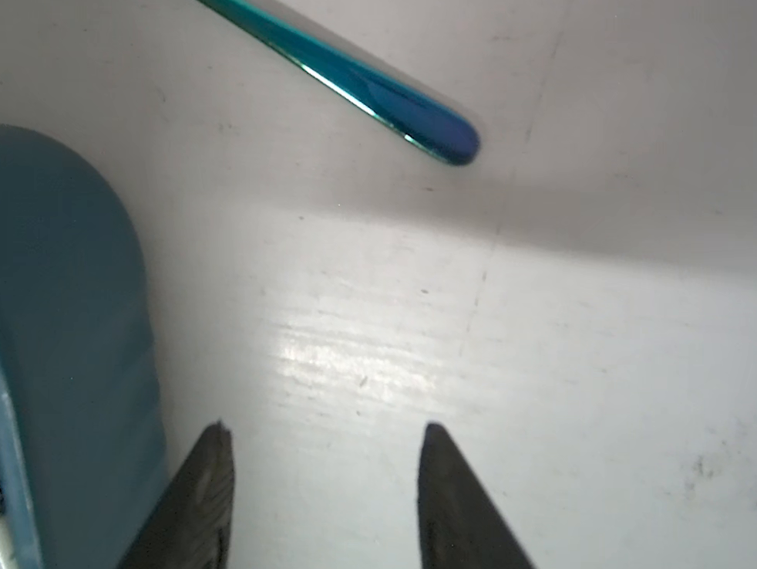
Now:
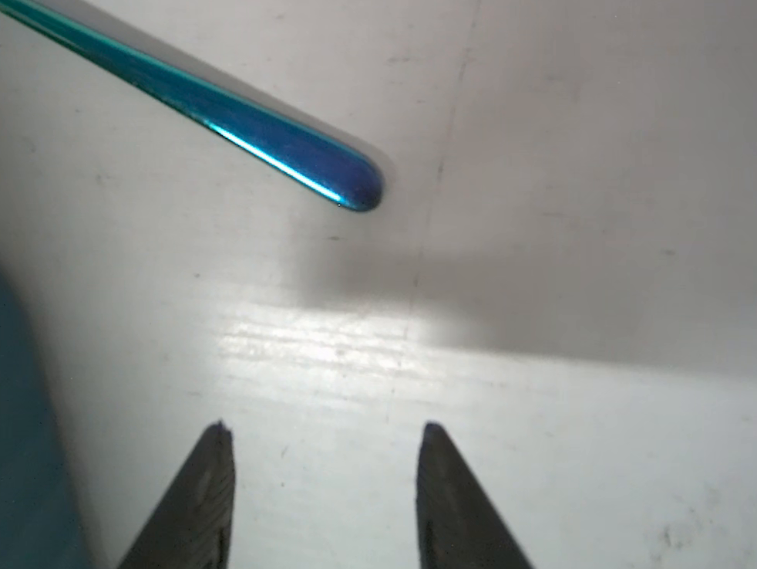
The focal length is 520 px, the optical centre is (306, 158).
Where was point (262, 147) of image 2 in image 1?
[375, 108]
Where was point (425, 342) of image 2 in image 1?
[502, 284]
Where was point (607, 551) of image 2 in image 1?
[646, 479]
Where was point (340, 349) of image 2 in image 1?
[424, 288]
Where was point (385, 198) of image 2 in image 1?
[478, 155]
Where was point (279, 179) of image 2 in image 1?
[385, 135]
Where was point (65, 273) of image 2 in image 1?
[179, 212]
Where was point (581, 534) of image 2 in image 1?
[625, 463]
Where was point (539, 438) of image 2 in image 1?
[595, 374]
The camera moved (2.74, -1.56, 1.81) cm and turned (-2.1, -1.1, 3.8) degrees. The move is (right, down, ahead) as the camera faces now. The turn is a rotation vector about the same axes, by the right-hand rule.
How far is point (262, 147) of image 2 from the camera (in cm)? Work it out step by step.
In image 1: (375, 108)
Lens distortion: small
Corrected for the turn = (375, 108) rotated by (2.1, 1.1, -3.8) degrees = (381, 84)
Parallax in x = 381 - 262 = 119 px
Pixels from centre = 381 - 306 = 75 px
Depth = (focal length * move right - pixels from centre * move ahead) / parallax = (520 * 2.74 - 75 * 1.81) / 119 = (1424.8 - 135.75) / 119 = 1289.05 / 119 = 10.8 cm
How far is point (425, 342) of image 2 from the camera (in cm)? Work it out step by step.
In image 1: (502, 284)
Lens distortion: small, but non-square pixels can throw off triangulation
Estimated depth ≈ 11.2 cm
